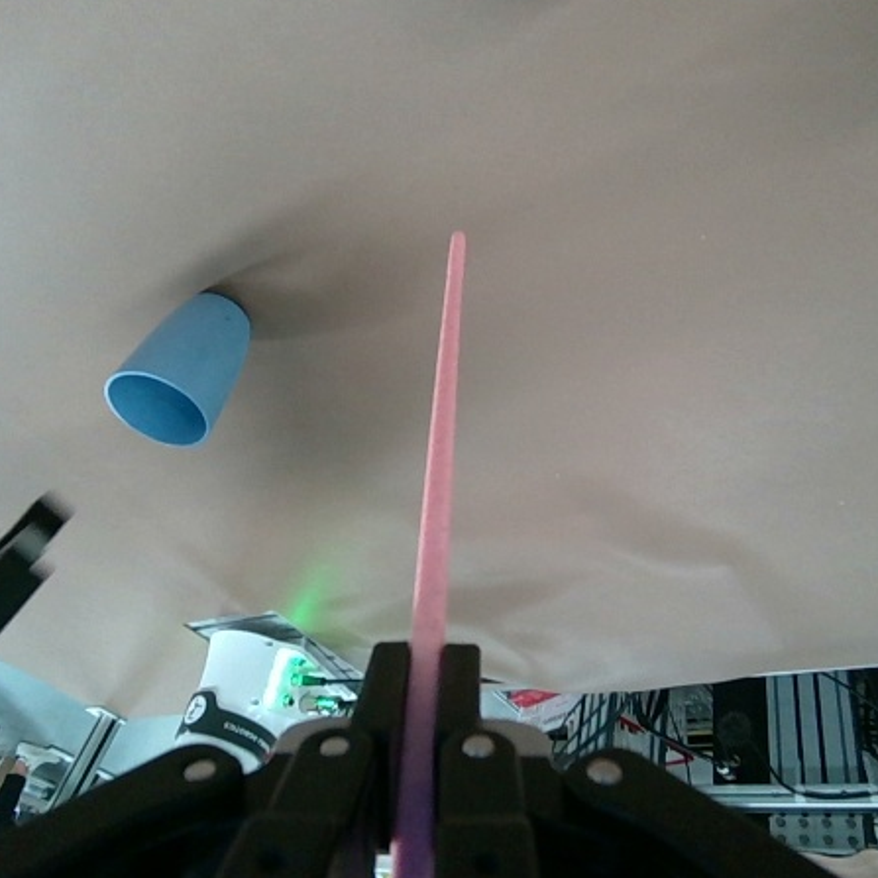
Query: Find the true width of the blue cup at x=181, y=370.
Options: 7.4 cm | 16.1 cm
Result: 7.4 cm
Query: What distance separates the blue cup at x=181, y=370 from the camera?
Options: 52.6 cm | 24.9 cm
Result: 52.6 cm
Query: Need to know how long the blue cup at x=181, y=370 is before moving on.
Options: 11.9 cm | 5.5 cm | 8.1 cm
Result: 11.9 cm
